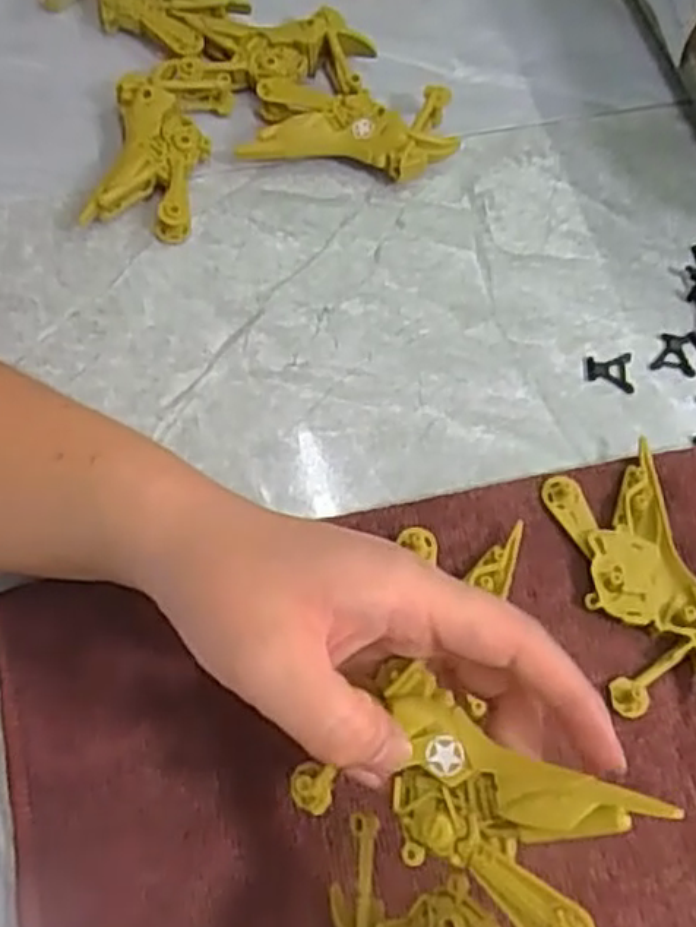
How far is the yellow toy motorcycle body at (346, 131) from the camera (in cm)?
46.8
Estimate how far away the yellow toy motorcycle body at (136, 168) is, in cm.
45.4
